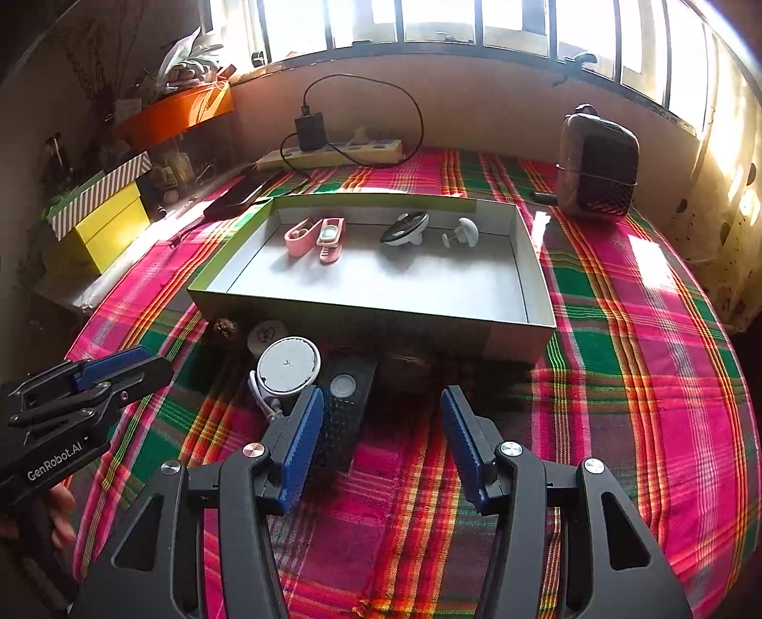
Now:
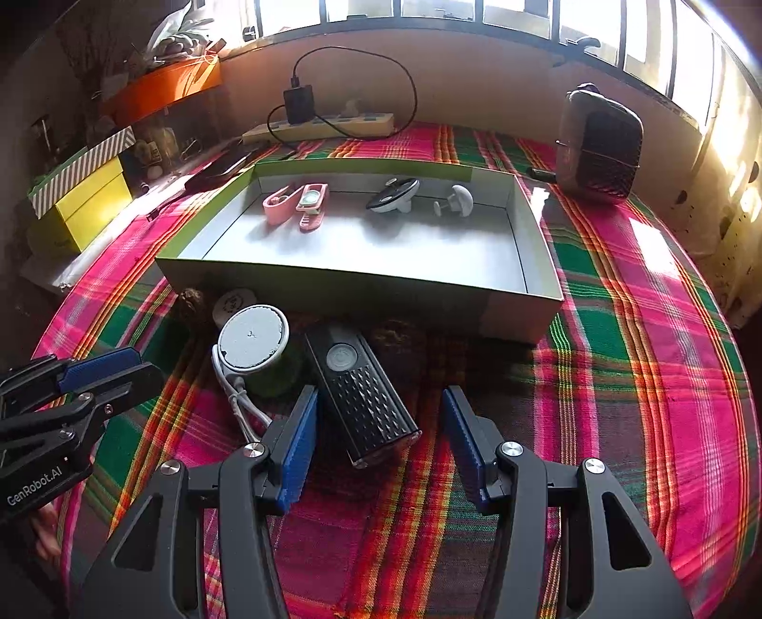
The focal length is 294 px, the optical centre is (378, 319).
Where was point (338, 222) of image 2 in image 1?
[355, 254]
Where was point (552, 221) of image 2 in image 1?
[552, 246]
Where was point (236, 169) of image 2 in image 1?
[253, 198]
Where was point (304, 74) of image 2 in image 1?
[314, 102]
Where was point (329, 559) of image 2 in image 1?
[356, 552]
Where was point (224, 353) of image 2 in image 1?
[264, 379]
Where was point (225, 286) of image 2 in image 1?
[256, 318]
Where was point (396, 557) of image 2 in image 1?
[413, 549]
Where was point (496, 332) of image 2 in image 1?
[498, 355]
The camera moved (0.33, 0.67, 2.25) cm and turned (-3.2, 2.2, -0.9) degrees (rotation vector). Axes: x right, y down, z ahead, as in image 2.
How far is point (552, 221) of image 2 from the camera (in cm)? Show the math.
Same point in image 1: (552, 246)
Lens distortion: too large to triangulate
Depth: about 22.4 cm
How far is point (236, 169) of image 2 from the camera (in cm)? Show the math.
Same point in image 1: (253, 198)
Lens distortion: too large to triangulate
Depth: about 31.2 cm
